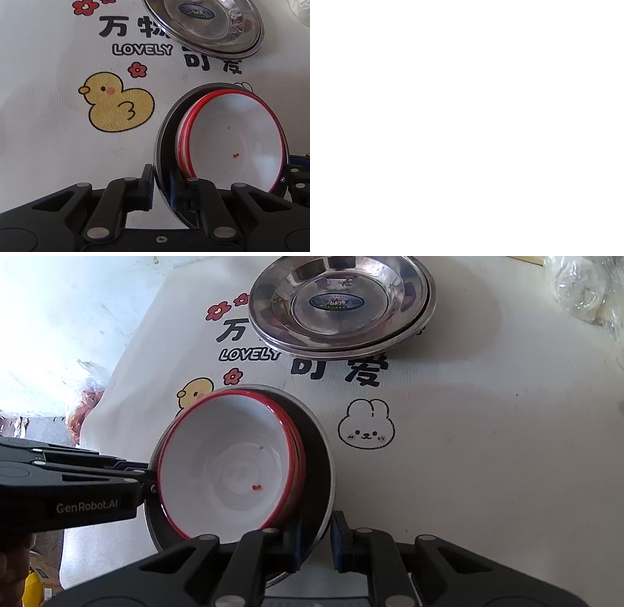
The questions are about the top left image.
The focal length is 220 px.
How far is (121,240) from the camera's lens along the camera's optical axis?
0.057 metres

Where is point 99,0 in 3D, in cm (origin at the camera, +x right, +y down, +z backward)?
(-6.9, -15.3, -22.7)

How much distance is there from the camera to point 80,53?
0.671 feet

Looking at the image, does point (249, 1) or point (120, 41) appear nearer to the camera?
point (120, 41)

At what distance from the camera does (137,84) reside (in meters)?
0.211

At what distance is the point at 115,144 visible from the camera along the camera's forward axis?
19.1 centimetres

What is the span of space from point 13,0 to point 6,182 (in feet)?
0.725

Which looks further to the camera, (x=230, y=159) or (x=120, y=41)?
(x=120, y=41)

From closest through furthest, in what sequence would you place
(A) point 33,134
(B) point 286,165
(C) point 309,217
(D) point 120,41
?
(C) point 309,217, (B) point 286,165, (A) point 33,134, (D) point 120,41

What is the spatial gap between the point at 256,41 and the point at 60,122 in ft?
0.774

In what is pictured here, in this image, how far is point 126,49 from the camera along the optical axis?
0.218 metres

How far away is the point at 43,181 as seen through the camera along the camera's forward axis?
0.545 ft

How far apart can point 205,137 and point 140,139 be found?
61mm

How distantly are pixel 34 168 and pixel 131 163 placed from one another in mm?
88

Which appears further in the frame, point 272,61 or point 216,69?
point 272,61

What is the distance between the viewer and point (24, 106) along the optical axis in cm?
17.7

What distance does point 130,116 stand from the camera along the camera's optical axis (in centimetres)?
20.1

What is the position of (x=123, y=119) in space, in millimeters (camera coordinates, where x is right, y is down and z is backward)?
(-29, -5, -199)

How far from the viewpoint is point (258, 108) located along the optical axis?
6.30 inches

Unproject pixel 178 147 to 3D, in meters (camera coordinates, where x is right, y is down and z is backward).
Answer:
(0.016, 0.014, -0.141)

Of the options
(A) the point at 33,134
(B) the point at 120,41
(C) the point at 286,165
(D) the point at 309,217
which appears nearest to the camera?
(D) the point at 309,217

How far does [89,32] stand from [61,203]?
19.2cm

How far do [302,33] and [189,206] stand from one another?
40.4cm
